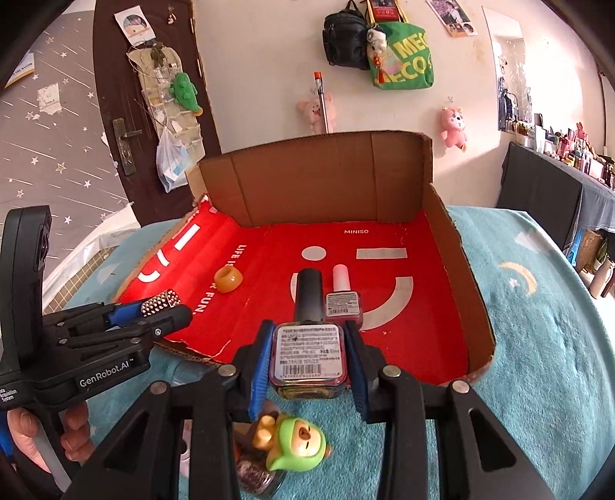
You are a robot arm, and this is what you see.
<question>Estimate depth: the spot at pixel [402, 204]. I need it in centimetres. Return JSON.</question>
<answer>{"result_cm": 31.3}</answer>
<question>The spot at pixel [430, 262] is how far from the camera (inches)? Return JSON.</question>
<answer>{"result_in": 9.4}</answer>
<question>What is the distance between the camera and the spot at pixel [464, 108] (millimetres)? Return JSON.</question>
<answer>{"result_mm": 871}</answer>
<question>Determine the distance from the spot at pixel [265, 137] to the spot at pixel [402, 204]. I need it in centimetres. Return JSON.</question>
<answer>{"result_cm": 123.2}</answer>
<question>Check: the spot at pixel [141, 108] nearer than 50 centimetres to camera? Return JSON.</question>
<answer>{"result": false}</answer>
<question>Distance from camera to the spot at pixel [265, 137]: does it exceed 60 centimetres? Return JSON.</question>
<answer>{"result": true}</answer>
